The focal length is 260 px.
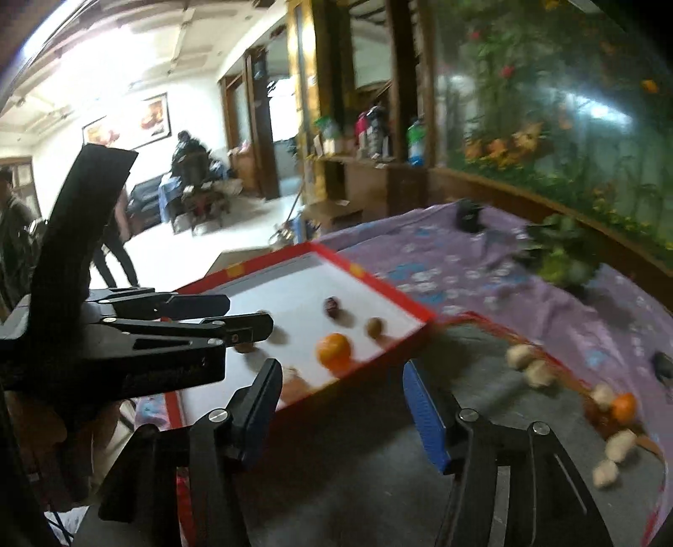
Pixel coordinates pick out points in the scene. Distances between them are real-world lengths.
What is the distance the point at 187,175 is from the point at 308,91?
1669mm

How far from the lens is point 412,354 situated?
248mm

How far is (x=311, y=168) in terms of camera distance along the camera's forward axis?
2047mm

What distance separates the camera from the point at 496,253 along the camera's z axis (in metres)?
0.421

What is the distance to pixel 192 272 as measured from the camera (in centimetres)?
203.3

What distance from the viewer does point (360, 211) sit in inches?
59.27

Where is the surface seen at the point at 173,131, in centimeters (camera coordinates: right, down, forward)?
(-295.4, -297.2, 316.9)

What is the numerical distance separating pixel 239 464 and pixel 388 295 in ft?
0.889

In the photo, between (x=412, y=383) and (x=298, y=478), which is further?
(x=298, y=478)

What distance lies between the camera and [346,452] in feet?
0.562

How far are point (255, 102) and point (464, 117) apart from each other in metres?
3.017

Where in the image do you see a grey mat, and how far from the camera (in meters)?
(484, 379), 0.214 meters

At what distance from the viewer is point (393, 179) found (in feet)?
4.699

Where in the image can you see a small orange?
[623,406]

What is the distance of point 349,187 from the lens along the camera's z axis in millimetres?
1748

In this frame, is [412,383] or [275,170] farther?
[275,170]

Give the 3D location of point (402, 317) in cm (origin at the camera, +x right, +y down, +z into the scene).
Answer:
(7.2, 2.0, 29.0)

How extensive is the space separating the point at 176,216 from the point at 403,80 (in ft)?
10.641
